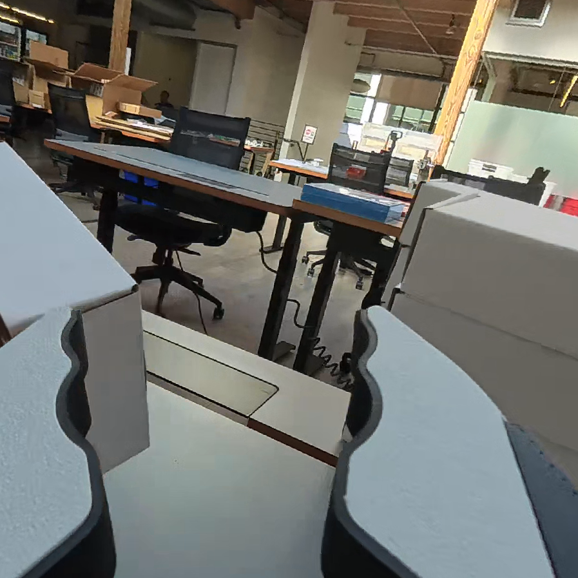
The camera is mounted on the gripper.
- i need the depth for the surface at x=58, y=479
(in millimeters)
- 71 mm
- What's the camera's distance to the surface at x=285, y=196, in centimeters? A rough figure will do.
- 216 cm
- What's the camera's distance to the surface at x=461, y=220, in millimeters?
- 308 mm
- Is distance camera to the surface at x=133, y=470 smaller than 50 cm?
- Yes
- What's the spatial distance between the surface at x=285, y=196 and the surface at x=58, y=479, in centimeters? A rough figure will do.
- 212 cm
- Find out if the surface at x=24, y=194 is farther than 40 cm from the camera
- No
